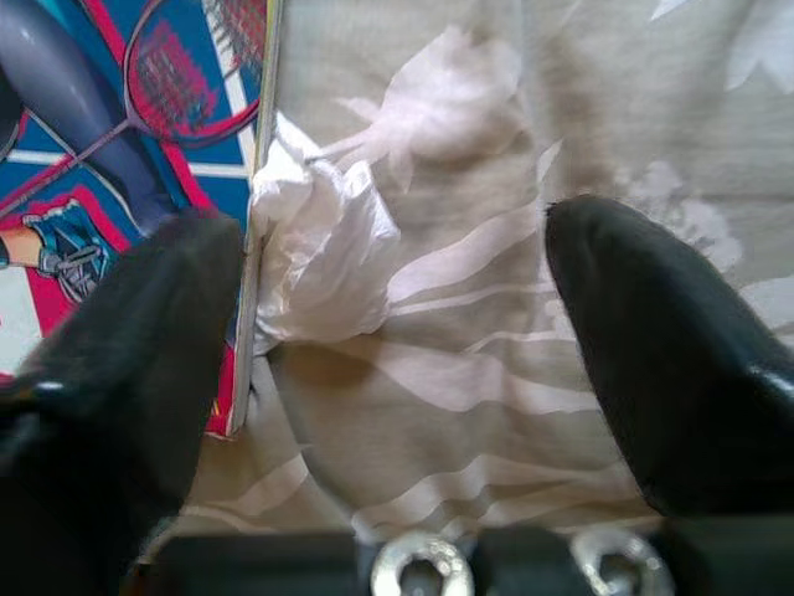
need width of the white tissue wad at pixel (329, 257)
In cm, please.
Roughly 3.6 centimeters.

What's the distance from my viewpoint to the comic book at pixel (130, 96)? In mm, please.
Roughly 131 millimeters.

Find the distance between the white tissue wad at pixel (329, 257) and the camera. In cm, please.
Roughly 12.9 centimeters.

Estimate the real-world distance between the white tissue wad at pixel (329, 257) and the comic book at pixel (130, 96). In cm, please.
Roughly 6.8 centimeters.

